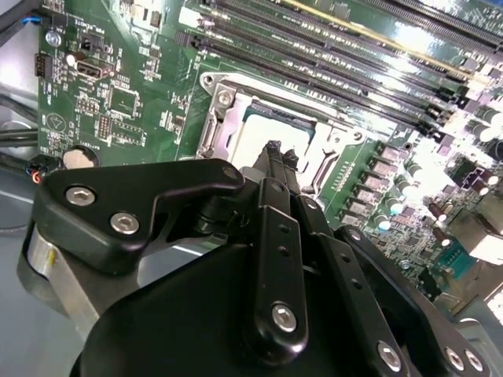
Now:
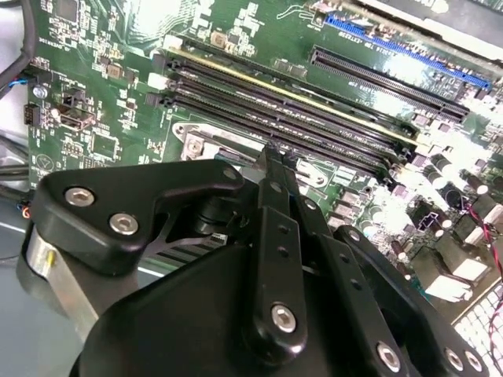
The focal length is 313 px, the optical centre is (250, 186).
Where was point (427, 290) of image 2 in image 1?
[471, 253]
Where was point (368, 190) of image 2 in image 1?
[408, 147]
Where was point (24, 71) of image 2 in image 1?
[37, 10]
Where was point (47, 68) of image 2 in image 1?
[62, 11]
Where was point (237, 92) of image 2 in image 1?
[273, 35]
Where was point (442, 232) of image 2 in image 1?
[486, 190]
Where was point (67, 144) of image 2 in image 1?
[81, 100]
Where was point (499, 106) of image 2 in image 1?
out of view
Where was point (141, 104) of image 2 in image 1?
[166, 51]
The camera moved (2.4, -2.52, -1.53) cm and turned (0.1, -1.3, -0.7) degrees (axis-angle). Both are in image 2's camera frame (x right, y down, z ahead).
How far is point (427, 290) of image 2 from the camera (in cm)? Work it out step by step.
Match in image 1: (471, 253)
Lens distortion: small
With the camera's turn undone = (471, 253) rotated by (-0.1, 1.3, 0.7) degrees = (481, 257)
Disparity in x = 481 - 427 = 54 px
Pixels from centre = 481 - 250 = 231 px
Depth = (focal length * move right - pixels from centre * move ahead) / disparity = (313 * 2.4 - 231 * (-1.53)) / 54 = (751.2 - (-353.43)) / 54 = 1104.63 / 54 = 20.5 cm
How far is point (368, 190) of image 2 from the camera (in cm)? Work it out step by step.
Match in image 1: (408, 147)
Lens distortion: small
With the camera's turn undone = (408, 147) rotated by (-0.1, 1.3, 0.7) degrees = (417, 149)
Disparity in x = 417 - 368 = 49 px
Pixels from centre = 417 - 250 = 167 px
Depth = (focal length * move right - pixels from centre * move ahead) / disparity = (313 * 2.4 - 167 * (-1.53)) / 49 = (751.2 - (-255.51)) / 49 = 1006.71 / 49 = 20.5 cm
